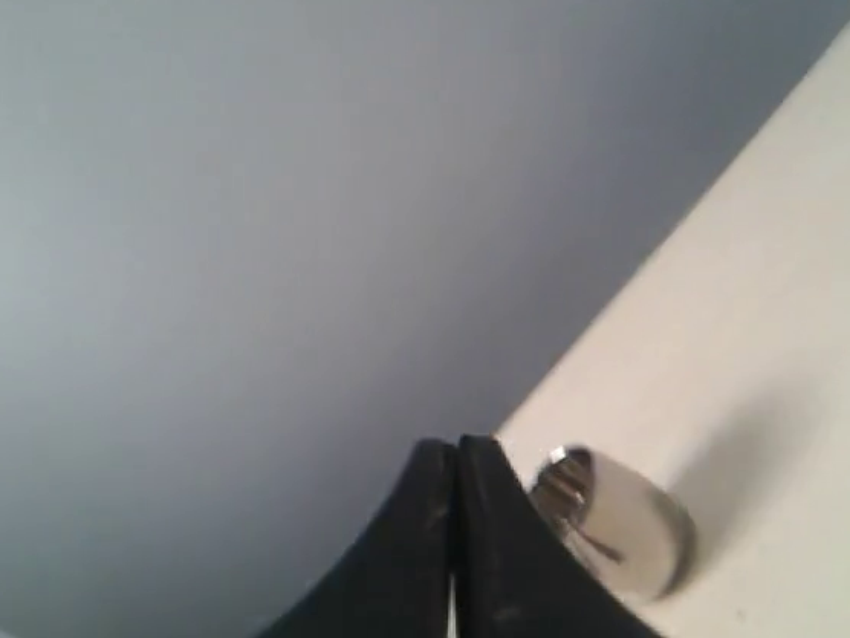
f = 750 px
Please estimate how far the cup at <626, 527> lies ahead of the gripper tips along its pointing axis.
About 21.8 centimeters along the axis.

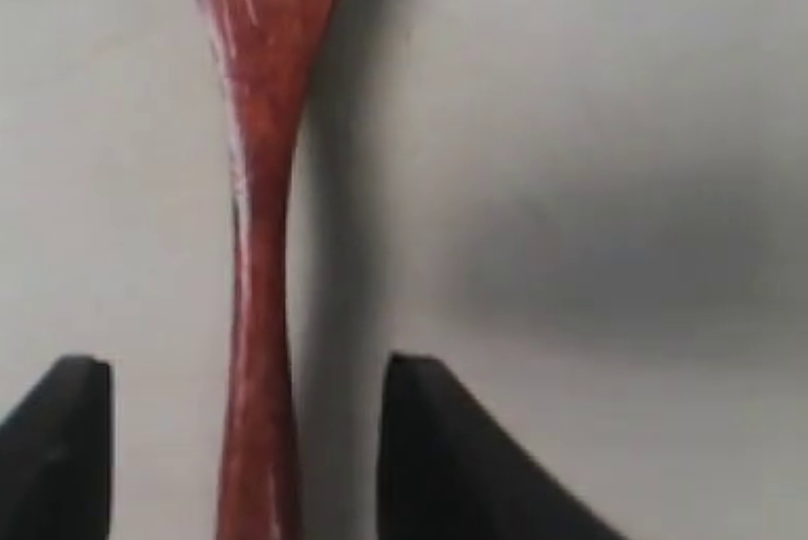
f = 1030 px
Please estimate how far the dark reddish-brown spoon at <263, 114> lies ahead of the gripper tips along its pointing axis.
About 3.4 centimeters along the axis.

